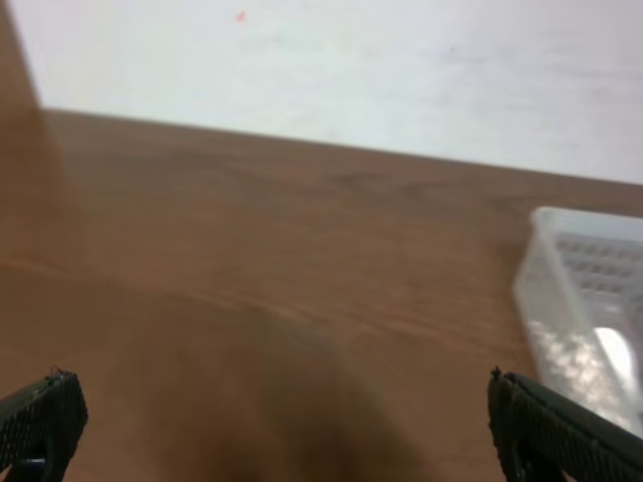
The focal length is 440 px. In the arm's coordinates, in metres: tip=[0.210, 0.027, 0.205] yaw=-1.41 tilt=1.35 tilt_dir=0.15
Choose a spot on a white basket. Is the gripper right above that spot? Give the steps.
White basket: pixel (614, 269)
Spot straight below the gripper: below the picture
Error right in the picture ≈ 0.318 m
Error up in the picture ≈ 0.242 m
Picture right, in the arm's axes = (cos(yaw), sin(yaw)) = (cos(-1.41), sin(-1.41)) = (0.160, -0.987)
Picture up, in the arm's axes = (-sin(yaw), cos(yaw)) = (0.987, 0.160)
Move = error right * picture right + error up * picture up = 0.318 * (0.160, -0.987) + 0.242 * (0.987, 0.160) = (0.290, -0.275) m
Target = tip + move = (0.210, 0.027) + (0.290, -0.275) = (0.500, -0.248) m
Distance to move = sqrt(0.290^2 + (-0.275)^2) = 0.400 m
Lined up (within 0.02 m)? 0.400 >= 0.02, so no
